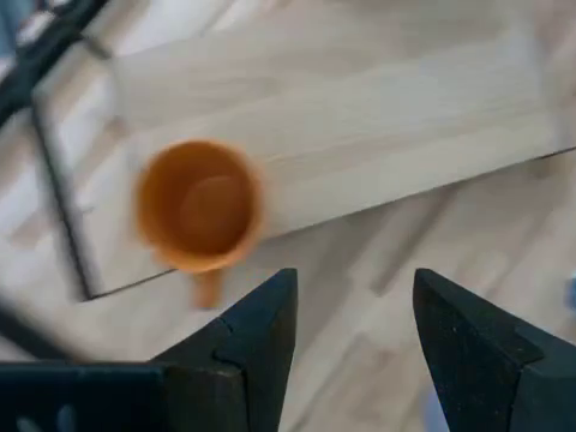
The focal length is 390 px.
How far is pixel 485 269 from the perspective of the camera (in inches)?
15.66

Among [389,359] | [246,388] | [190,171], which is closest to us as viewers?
[246,388]

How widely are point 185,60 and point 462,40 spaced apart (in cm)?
26.4

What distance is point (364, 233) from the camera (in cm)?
39.9

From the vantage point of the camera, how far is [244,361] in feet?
0.194

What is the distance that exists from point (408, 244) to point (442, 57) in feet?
0.618

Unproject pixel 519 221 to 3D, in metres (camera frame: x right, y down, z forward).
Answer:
(0.252, 0.006, 0.400)

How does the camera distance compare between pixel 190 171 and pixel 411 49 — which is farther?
pixel 411 49

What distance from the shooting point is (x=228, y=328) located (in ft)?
0.232

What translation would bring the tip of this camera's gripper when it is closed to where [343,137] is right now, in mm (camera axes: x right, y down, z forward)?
(32, -93, 251)

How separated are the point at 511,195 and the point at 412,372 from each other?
0.219m

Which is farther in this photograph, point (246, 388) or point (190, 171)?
point (190, 171)

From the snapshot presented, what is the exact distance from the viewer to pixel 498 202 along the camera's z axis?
40.1 cm

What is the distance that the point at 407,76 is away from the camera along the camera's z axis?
36.1 cm

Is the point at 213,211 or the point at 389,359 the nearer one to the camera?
the point at 213,211

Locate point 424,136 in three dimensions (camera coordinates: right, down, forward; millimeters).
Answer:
(130, -76, 359)

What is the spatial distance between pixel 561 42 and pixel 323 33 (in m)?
0.279

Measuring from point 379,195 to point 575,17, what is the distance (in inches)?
12.65

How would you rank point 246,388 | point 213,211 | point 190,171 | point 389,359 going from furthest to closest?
point 389,359
point 213,211
point 190,171
point 246,388

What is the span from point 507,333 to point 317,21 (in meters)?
0.362

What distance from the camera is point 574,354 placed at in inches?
2.23

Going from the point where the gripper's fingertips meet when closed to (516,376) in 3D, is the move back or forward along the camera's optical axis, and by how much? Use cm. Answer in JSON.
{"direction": "back", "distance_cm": 5.2}

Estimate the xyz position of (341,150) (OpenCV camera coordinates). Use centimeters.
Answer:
(5.0, -6.1, 35.8)

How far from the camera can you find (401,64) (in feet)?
1.187

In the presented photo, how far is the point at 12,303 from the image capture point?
395 mm

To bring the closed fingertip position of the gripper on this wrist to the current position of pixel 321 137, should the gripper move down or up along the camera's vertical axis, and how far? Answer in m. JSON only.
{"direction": "up", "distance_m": 0.092}

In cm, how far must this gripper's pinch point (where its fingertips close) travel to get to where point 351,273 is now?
29.6
